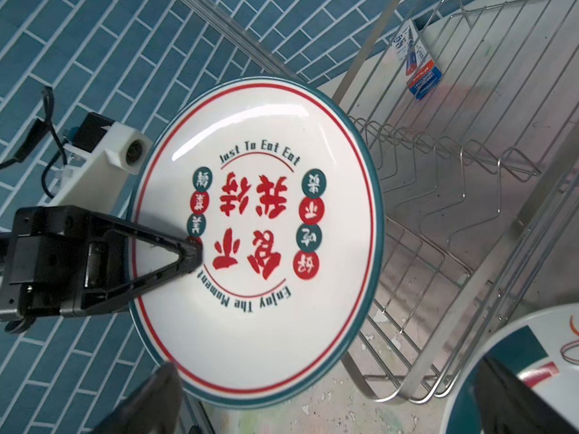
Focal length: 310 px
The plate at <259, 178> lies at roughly 218 mm from the camera.
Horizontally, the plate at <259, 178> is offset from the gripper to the left.
